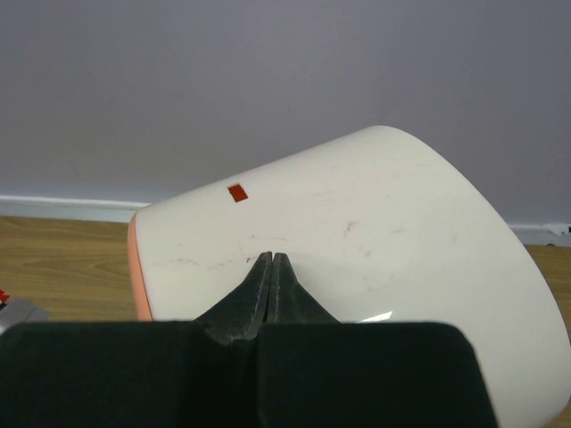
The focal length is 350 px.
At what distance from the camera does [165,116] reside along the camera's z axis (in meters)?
0.362

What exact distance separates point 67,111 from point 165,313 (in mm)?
330

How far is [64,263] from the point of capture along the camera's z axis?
449 mm

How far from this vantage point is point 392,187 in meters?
0.164

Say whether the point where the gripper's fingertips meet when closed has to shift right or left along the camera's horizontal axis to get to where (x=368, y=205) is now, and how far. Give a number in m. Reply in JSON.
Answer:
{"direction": "right", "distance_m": 0.043}

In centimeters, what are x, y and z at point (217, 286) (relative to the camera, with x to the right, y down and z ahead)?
(-2.9, 2.9, 14.6)

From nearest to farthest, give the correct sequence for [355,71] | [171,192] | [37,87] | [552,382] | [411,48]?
[552,382], [411,48], [355,71], [37,87], [171,192]

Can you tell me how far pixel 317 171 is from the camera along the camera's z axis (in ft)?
0.585

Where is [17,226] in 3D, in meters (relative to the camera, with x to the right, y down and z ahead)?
(-0.380, 0.014, 0.486)

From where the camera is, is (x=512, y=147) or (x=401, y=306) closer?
(x=401, y=306)

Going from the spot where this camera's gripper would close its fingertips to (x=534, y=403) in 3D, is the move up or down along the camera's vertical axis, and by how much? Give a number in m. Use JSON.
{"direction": "down", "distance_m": 0.054}

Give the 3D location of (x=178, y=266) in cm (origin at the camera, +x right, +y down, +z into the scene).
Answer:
(-4.7, 2.2, 15.2)

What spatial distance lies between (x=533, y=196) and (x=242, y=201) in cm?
39.4

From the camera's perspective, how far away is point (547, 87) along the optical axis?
298mm

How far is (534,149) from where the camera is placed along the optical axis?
0.353 m

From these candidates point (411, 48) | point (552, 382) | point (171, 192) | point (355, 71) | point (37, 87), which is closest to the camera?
point (552, 382)

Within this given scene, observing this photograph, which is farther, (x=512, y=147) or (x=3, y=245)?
(x=3, y=245)

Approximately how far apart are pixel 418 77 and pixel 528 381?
0.249 metres

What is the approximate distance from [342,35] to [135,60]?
0.184 meters

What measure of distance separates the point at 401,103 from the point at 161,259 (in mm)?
264

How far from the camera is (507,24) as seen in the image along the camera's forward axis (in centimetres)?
25.9

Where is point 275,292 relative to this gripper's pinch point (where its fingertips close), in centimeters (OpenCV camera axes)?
(0.2, 0.2, -4.9)

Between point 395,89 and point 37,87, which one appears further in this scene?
point 37,87

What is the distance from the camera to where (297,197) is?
0.168m

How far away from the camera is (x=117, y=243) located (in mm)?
462

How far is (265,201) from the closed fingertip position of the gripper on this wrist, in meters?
0.034

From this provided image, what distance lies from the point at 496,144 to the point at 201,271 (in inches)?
13.15
